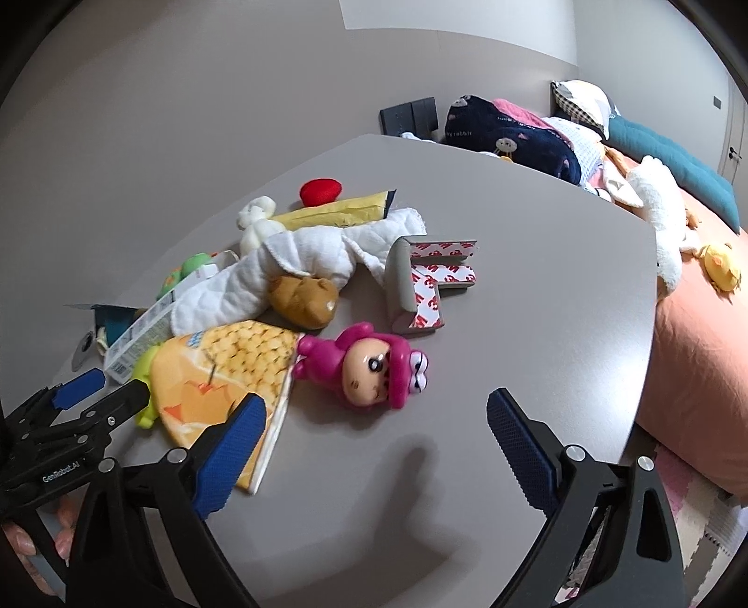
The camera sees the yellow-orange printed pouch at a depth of 146 mm.
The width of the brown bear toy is 31 mm.
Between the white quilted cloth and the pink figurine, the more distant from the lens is the white quilted cloth.
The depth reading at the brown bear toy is 167 mm.
